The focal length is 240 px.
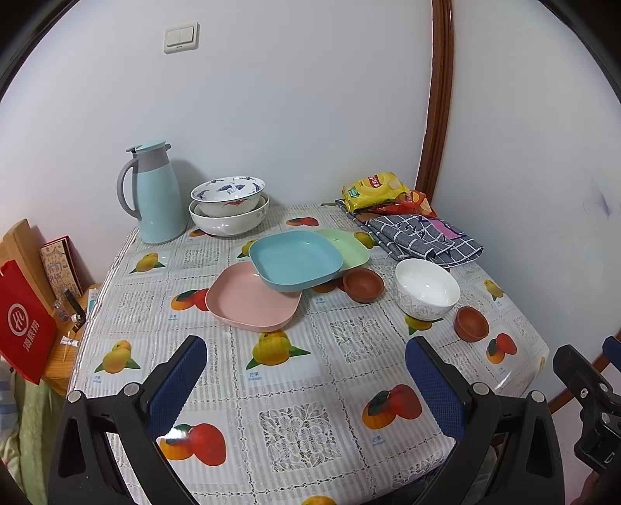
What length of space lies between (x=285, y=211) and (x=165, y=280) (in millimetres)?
379

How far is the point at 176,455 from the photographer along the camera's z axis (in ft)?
0.580

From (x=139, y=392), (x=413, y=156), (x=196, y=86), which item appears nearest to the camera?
(x=139, y=392)

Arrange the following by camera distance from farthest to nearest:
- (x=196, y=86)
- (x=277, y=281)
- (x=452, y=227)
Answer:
(x=452, y=227) → (x=196, y=86) → (x=277, y=281)

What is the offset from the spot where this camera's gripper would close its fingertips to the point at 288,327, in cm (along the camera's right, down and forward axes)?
(-2.7, 4.9, 21.3)

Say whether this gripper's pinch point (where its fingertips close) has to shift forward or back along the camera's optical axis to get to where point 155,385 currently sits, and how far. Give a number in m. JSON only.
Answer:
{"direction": "back", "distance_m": 0.064}

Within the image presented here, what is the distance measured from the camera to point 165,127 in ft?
1.501

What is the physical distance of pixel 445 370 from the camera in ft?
0.253

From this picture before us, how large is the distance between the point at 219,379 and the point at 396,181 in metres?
0.624

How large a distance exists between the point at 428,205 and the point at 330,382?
0.573m

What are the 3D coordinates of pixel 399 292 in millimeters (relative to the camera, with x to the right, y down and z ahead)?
(144, 35, 350)

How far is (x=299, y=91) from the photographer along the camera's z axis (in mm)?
511

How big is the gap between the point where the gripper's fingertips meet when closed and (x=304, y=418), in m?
0.172

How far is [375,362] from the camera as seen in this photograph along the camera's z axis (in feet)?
0.989

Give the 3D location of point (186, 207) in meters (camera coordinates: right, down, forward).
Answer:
(-0.344, -0.180, 0.607)

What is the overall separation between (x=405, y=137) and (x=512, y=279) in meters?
0.571

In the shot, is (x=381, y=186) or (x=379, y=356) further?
(x=381, y=186)

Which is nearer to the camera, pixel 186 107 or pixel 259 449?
pixel 259 449

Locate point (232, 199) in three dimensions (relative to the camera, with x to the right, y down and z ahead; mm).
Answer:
(-152, -144, 459)

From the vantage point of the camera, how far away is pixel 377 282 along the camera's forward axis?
1.307 ft

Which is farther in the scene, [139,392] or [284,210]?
[284,210]

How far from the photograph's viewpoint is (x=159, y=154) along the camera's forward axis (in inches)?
15.90

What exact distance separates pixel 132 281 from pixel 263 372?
33.2cm

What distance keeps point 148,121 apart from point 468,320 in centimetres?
85.0

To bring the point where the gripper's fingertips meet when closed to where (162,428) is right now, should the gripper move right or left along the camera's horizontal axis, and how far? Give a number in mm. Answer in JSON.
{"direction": "left", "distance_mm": 51}

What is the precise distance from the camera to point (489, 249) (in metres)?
0.574

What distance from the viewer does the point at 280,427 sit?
8.95 inches
